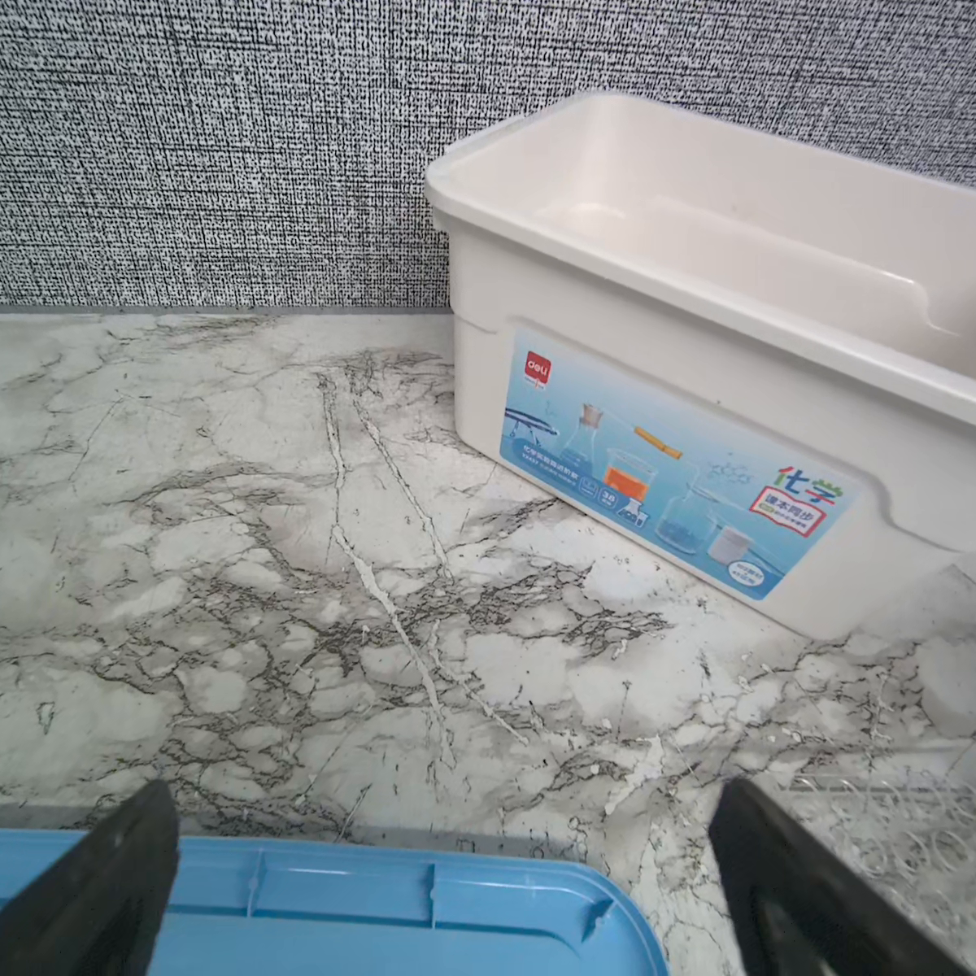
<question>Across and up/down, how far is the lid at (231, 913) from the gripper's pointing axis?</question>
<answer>The in-plane displacement from the gripper axis to the lid at (231, 913) amounts to 8.5 cm left and 15.1 cm down.</answer>
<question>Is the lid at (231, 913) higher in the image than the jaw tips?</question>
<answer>No.</answer>
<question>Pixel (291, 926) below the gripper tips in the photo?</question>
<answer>Yes.</answer>
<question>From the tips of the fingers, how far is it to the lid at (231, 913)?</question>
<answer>The lid at (231, 913) is located 18.6 cm from the end effector's fingertips.</answer>
